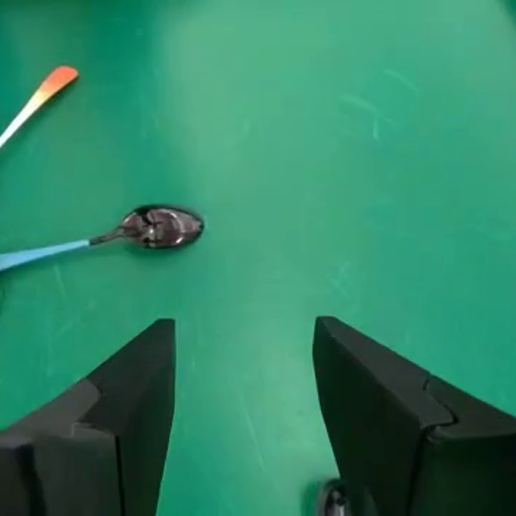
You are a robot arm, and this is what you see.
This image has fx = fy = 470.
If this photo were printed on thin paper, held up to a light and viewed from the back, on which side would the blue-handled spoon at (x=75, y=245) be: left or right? Right.
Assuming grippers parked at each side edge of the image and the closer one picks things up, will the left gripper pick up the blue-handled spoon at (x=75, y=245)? Yes.
